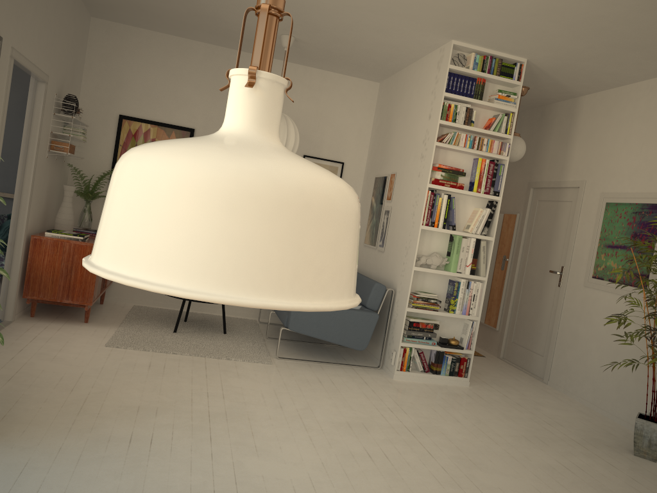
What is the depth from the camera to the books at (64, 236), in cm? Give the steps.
Edge pixels: (44, 234), (87, 238)
Actual size parallel to the image plane ≈ 37.2 cm
Size in the image = √((87 − 44)² + (238 − 234)²) = 43 px
Focal length ≈ 570 px
Depth = focal length × actual size / size in the image = 570 × 37.2 / 43 = 493.1 cm
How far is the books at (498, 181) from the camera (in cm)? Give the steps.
Edge pixels: (501, 163), (495, 195)
Actual size parallel to the image plane ≈ 29.0 cm
Size in the image = √((501 − 495)² + (195 − 163)²) = 33 px
Depth = focal length × actual size / size in the image = 570 × 29.0 / 33 = 500.9 cm
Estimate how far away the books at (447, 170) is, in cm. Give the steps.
Edge pixels: (432, 166), (465, 173)
Actual size parallel to the image plane ≈ 29.8 cm
Size in the image = √((465 − 432)² + (173 − 166)²) = 34 px
Depth = focal length × actual size / size in the image = 570 × 29.8 / 34 = 499.6 cm
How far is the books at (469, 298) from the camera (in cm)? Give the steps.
Edge pixels: (472, 281), (467, 315)
Actual size parallel to the image plane ≈ 30.5 cm
Size in the image = √((472 − 467)² + (315 − 281)²) = 34 px
Depth = focal length × actual size / size in the image = 570 × 30.5 / 34 = 511.3 cm
